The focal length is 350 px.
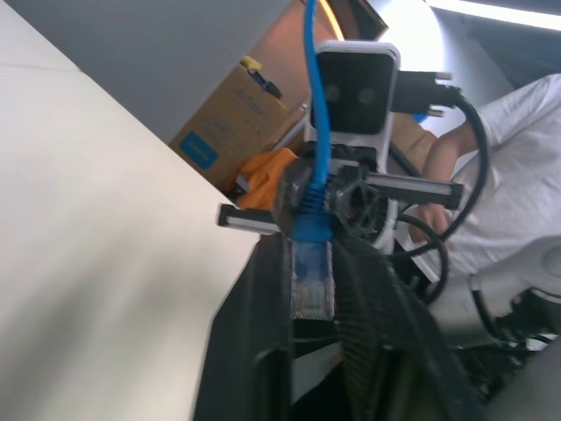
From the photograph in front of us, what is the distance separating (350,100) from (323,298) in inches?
4.52

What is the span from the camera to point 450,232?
23.1 cm

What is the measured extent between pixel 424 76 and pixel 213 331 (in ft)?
0.514

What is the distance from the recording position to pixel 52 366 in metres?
0.194

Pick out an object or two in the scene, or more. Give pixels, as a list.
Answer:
- ceiling light strip (499, 8)

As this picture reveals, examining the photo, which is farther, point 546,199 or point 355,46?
point 546,199

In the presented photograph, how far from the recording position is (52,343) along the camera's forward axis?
202 millimetres

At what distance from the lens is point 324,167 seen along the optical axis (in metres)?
0.107

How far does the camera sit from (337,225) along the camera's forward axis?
10.0cm

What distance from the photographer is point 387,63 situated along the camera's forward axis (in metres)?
0.160

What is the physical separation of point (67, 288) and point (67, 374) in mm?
61

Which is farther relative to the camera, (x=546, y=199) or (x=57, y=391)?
(x=546, y=199)

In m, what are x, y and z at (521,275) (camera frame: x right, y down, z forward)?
(0.193, 0.051, 0.273)

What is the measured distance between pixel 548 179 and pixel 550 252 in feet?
2.522

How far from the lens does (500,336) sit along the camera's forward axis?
10.94 inches

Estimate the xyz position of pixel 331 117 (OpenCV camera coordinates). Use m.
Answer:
(0.026, -0.048, 0.177)

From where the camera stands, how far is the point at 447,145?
0.916 meters

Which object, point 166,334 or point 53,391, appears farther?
point 166,334
